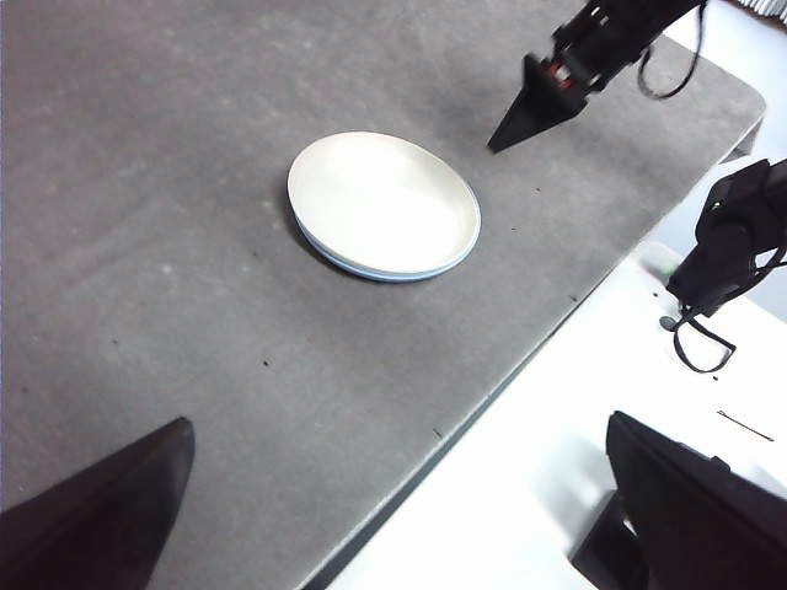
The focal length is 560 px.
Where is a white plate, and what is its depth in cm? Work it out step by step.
Pixel: (381, 205)
Edges: (294, 163), (469, 251)
Apparent size = sqrt((469 - 294)^2 + (251 - 163)^2) = 196 px
Actual size ≈ 20.3 cm
Distance = focal length * actual size / apparent size = 560 * 20.3 / 196 = 58.0 cm
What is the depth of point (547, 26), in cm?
91.2
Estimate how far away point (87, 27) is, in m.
0.704
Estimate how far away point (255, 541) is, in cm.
40.1
